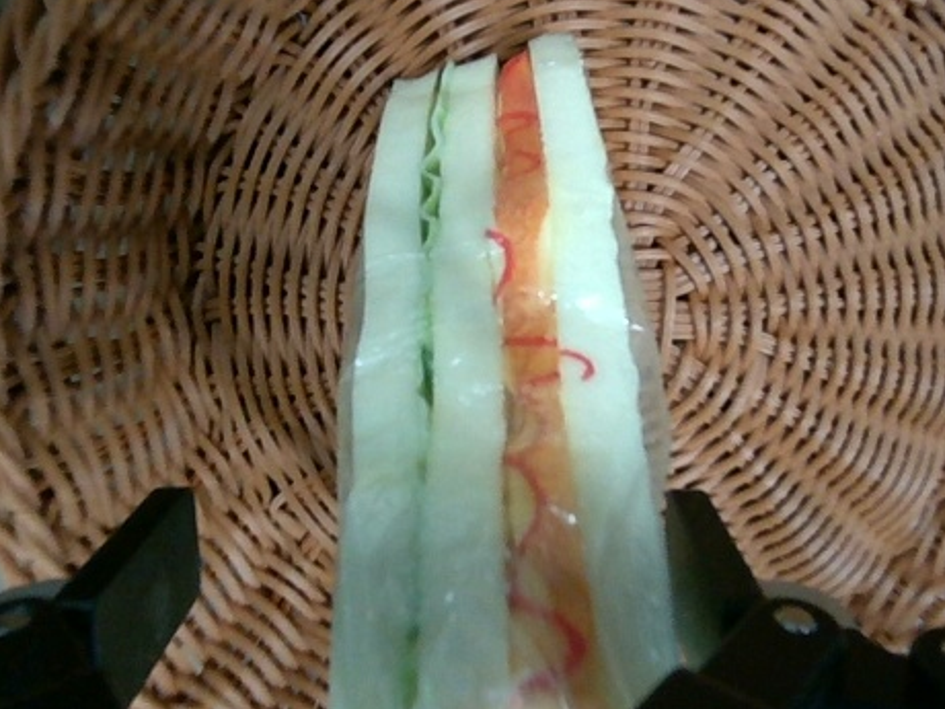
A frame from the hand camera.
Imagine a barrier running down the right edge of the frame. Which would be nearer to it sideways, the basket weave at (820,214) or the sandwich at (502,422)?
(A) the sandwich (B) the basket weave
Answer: B
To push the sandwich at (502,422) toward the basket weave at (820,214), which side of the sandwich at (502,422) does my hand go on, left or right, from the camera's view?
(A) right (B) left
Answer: B
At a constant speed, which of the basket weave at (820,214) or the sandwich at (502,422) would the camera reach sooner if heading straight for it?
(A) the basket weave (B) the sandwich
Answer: B
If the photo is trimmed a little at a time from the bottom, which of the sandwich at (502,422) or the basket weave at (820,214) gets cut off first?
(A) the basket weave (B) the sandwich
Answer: B
